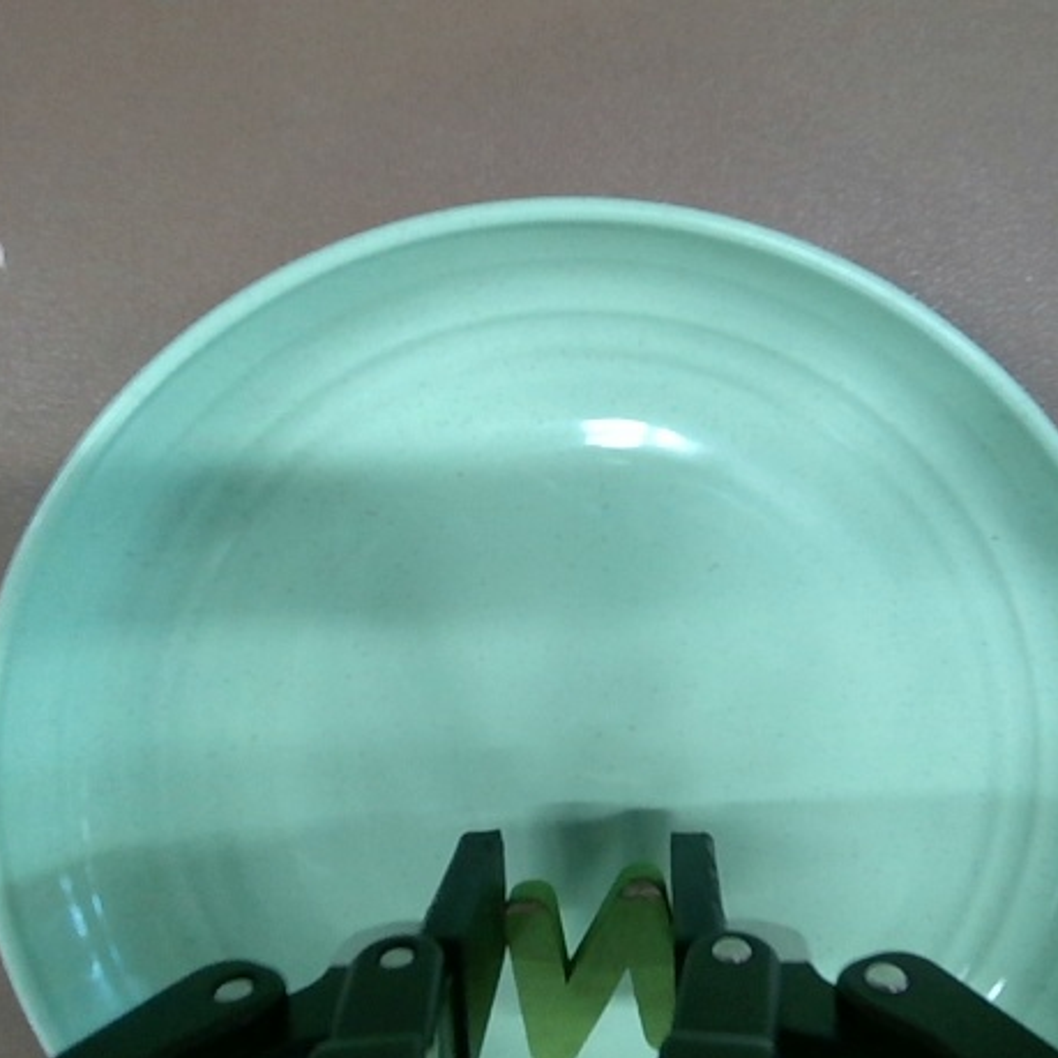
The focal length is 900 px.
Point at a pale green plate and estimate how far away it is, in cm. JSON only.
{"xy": [588, 529], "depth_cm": 16.1}
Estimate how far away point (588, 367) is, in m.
0.155
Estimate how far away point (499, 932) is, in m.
0.149
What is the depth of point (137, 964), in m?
0.161
